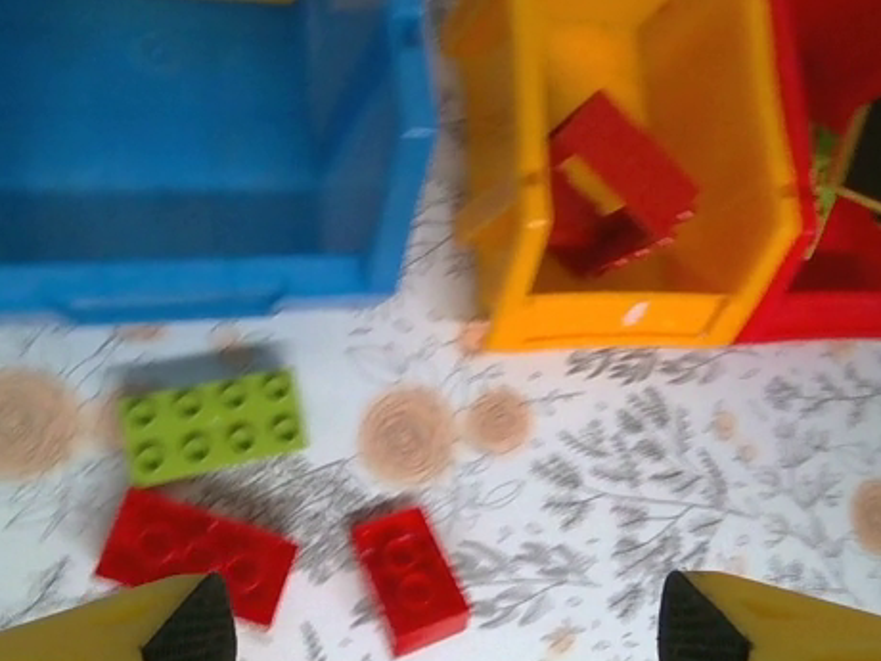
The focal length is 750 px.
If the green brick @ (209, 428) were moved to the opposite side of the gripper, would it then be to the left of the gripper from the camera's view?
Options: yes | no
no
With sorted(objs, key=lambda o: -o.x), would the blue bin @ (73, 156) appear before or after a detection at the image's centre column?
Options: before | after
after
